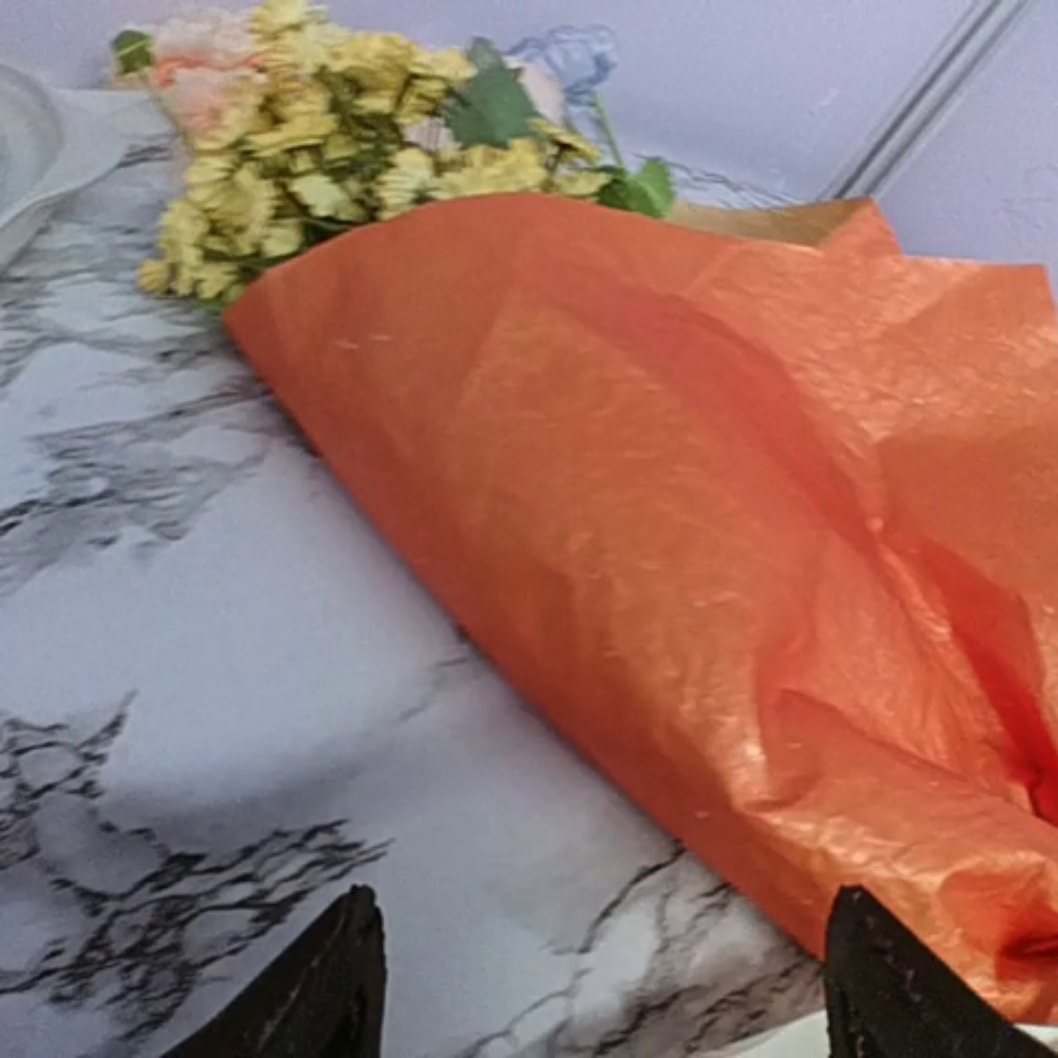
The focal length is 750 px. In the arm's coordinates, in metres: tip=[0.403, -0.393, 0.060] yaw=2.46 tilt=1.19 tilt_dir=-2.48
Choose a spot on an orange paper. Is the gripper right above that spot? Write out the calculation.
Orange paper: pixel (750, 497)
Where the gripper would land: (479, 969)
Error right in the image ≈ 0.035 m
Error up in the image ≈ 0.092 m
Image right, in the arm's axes = (cos(yaw), sin(yaw)) = (cos(2.46), sin(2.46)) = (-0.777, 0.630)
Image up, in the arm's axes = (-sin(yaw), cos(yaw)) = (-0.630, -0.777)
Move = error right · image right + error up · image up = 0.035 · (-0.777, 0.630) + 0.092 · (-0.630, -0.777) = (-0.085, -0.049) m
Target = tip + move = (0.403, -0.393) + (-0.085, -0.049) = (0.318, -0.442) m
Distance to move = √((-0.085)² + (-0.049)²) = 0.098 m
Lined up (within 0.02 m)? 0.098 ≥ 0.02, so no
